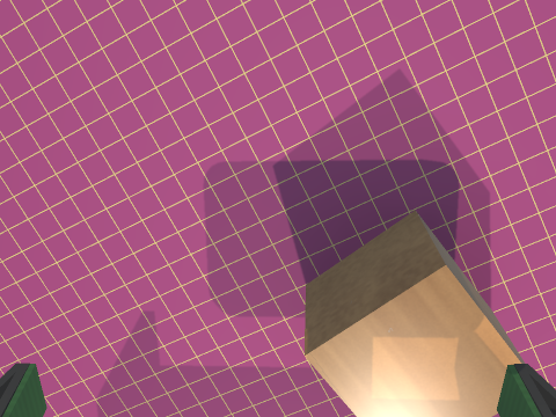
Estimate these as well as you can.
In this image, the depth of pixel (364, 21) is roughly 7 inches.
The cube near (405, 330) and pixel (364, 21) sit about 4 inches from each other.
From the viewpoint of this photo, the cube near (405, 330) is 6 inches away.
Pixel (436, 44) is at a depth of 7 inches.
